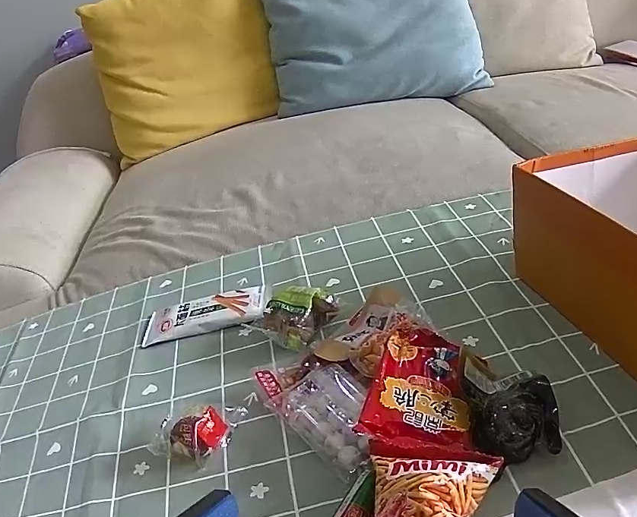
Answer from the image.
further back: the spot at pixel column 133, row 55 or the spot at pixel column 213, row 302 = spot at pixel column 133, row 55
the spot at pixel column 469, row 196 depth (from camera) (mm) = 729
camera range to the red bag at column 417, row 393 (mm) = 361
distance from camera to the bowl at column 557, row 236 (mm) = no bowl in view
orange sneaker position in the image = no orange sneaker in this image
the green checked tablecloth at column 68, row 388 distance from lens (mm) = 518
